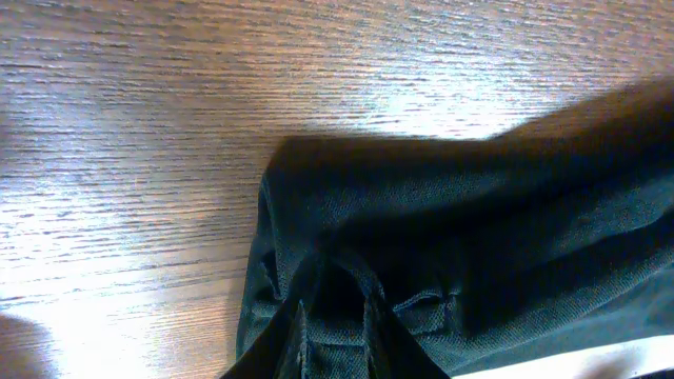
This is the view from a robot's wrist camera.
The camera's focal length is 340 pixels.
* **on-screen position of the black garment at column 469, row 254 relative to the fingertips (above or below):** above
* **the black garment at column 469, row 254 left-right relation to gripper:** right
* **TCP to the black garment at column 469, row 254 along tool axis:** 4.0 centimetres
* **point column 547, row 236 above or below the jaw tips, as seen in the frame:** above
